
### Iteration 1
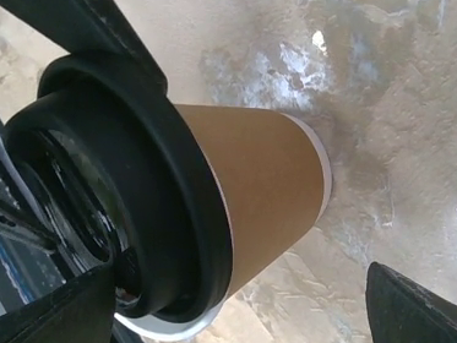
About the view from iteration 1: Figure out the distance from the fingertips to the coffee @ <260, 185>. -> about 0.029 m

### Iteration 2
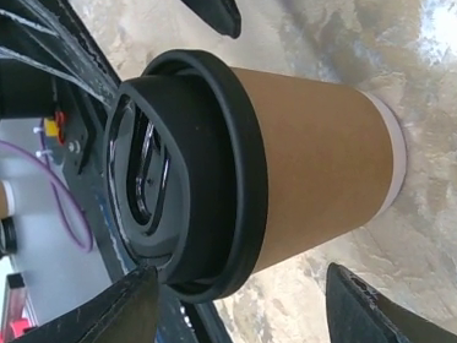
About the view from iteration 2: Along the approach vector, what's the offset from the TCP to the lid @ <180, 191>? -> about 0.016 m
